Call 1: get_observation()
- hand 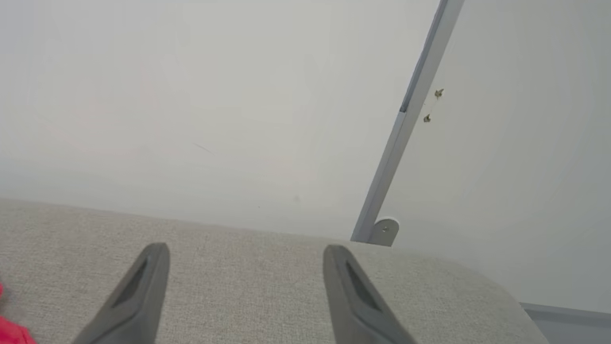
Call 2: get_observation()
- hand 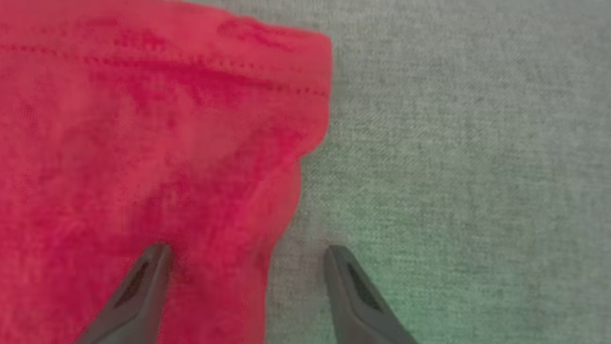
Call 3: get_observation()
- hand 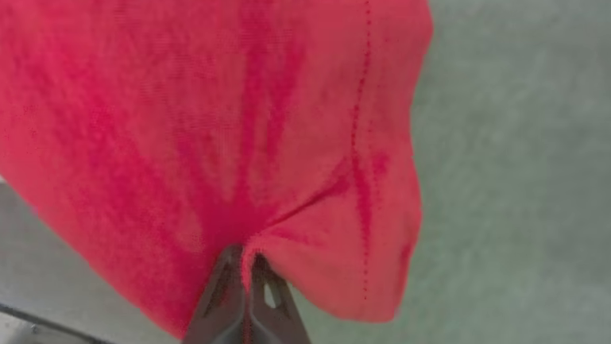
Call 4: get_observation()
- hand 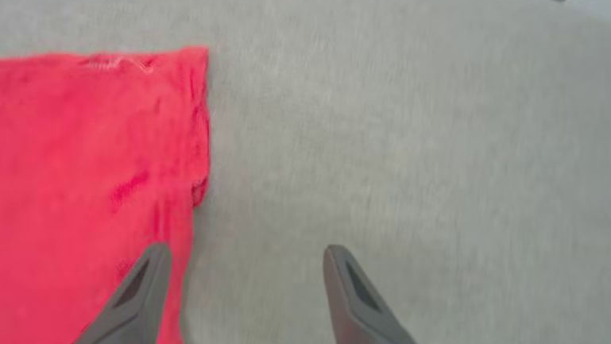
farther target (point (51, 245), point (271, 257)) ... point (271, 257)
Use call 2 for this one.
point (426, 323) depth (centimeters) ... 12.4
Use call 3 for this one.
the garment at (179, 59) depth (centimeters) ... 10.3
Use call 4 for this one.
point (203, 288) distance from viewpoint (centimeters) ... 20.8
